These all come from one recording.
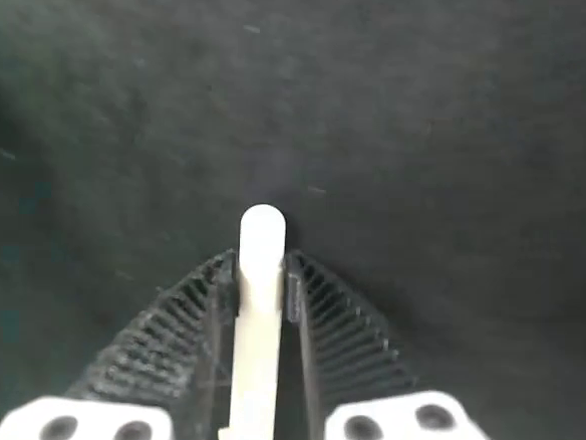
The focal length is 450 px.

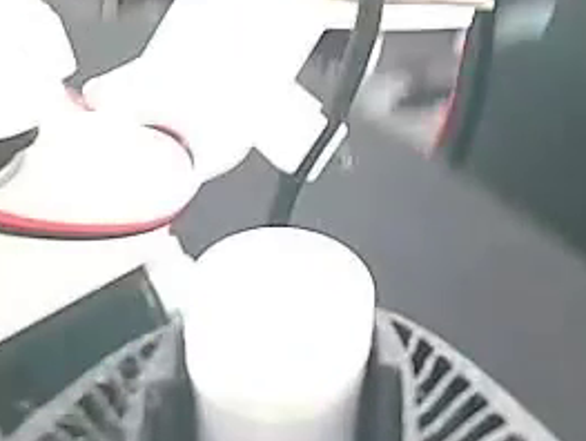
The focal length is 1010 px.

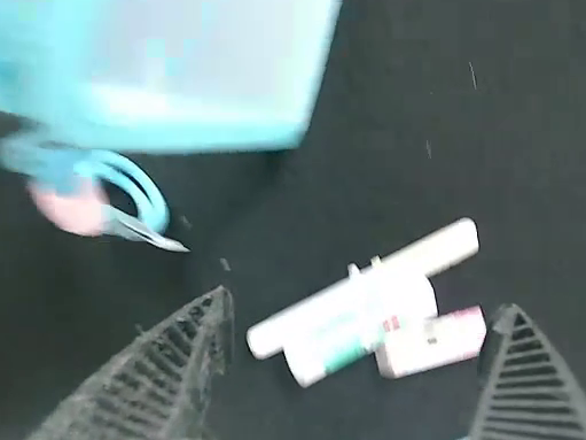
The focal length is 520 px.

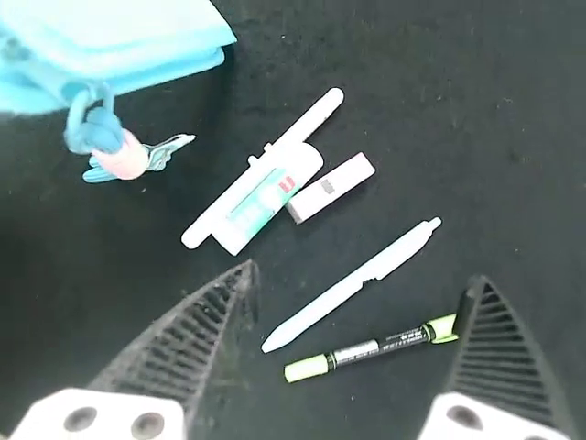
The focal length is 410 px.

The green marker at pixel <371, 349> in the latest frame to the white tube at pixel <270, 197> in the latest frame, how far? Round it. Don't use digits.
Twelve centimetres.
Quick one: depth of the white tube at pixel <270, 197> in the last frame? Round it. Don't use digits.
Twenty-six centimetres.
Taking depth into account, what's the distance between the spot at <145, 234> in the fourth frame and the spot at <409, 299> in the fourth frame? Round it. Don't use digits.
Seventeen centimetres.
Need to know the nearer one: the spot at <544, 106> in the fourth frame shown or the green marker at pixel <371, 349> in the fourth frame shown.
The green marker at pixel <371, 349> in the fourth frame shown.
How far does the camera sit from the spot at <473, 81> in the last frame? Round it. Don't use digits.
Thirty centimetres.
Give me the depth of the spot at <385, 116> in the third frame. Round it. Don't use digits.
Thirty centimetres.
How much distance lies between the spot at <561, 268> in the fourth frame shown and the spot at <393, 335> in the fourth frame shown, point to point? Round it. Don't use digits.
Fourteen centimetres.
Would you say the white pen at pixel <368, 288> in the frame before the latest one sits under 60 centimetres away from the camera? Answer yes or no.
Yes.
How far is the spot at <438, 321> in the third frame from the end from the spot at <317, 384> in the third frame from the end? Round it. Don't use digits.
Thirty-seven centimetres.
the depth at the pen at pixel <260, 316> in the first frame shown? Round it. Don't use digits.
Twelve centimetres.
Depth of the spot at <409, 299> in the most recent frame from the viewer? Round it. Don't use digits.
Twenty-seven centimetres.
